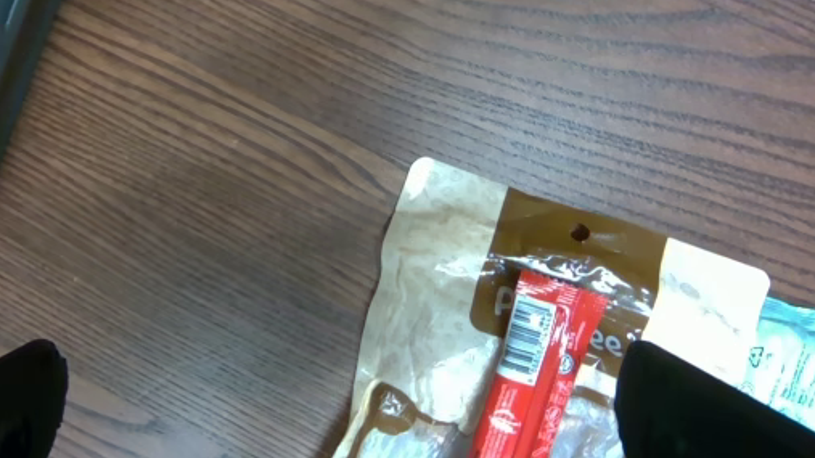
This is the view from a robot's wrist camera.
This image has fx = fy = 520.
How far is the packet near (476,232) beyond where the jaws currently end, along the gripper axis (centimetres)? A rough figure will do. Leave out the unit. 13
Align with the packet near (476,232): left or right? right
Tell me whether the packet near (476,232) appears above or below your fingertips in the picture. above
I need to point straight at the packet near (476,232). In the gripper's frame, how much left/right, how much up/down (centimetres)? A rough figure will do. 7 right, 5 down
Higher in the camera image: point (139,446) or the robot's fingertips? the robot's fingertips
